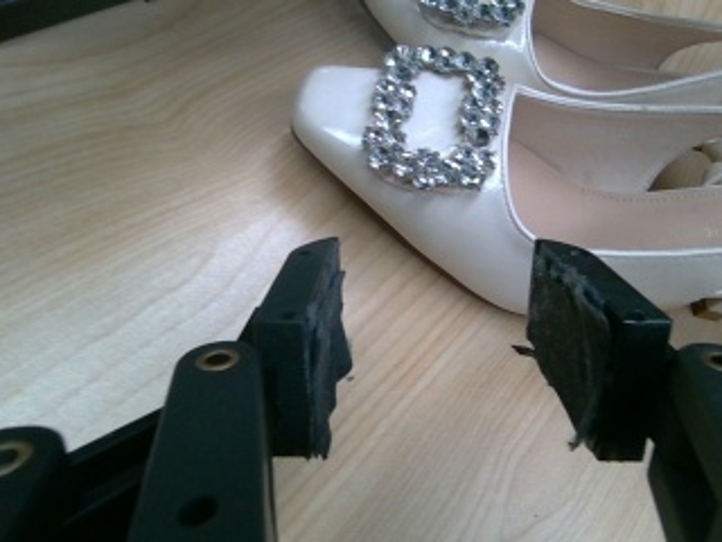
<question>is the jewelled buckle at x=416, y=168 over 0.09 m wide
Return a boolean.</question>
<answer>False</answer>
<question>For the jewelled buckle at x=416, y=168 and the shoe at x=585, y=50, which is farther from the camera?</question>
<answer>Of the jewelled buckle at x=416, y=168 and the shoe at x=585, y=50, the one with the larger depth is the shoe.</answer>
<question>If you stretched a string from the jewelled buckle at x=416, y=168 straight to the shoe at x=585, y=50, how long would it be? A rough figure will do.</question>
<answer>Going straight from the jewelled buckle at x=416, y=168 to the shoe at x=585, y=50 covers 0.15 m.</answer>
